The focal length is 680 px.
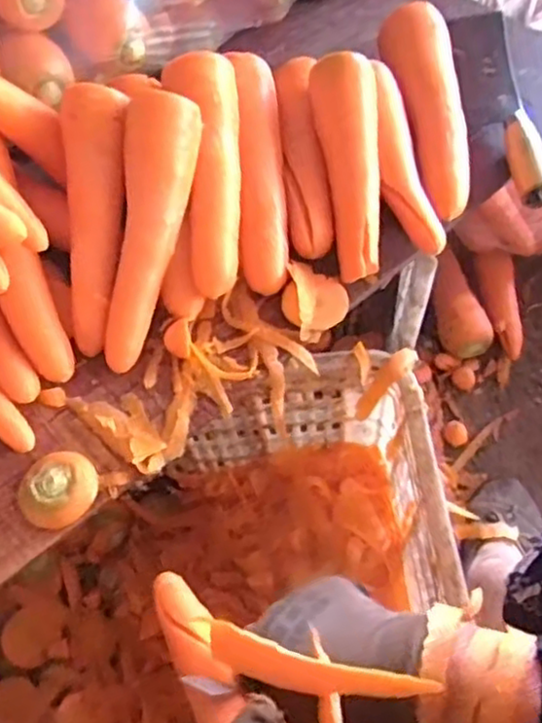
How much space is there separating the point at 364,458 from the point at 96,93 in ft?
1.43

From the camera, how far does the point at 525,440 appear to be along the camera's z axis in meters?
0.85

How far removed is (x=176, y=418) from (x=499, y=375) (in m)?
0.54

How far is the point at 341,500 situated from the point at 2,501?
0.34m

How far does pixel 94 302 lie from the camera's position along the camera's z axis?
0.52 metres

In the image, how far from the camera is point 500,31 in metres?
0.69

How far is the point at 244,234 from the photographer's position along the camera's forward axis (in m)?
0.55

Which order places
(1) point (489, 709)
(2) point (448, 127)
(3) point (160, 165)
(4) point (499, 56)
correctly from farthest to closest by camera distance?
(4) point (499, 56), (2) point (448, 127), (3) point (160, 165), (1) point (489, 709)

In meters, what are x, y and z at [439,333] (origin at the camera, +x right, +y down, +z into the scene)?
(0.226, -0.038, 0.921)

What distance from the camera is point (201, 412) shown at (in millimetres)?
510

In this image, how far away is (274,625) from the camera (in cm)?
41.1

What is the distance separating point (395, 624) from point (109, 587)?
17.76 inches

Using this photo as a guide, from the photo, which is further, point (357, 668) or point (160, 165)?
point (160, 165)

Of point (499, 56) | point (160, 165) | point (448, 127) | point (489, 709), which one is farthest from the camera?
point (499, 56)

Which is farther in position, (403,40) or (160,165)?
(403,40)

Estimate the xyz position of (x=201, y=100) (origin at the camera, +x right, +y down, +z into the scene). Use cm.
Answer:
(-5.5, -20.6, 53.7)

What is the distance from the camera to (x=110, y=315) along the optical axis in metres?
0.52

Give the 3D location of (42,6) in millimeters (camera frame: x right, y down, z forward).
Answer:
(-179, -278, 530)

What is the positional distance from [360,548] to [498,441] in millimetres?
284

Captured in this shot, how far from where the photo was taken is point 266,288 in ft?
1.80

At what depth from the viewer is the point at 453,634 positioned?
0.38 metres

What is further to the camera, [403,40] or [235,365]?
[403,40]

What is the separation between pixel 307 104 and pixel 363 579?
435 mm
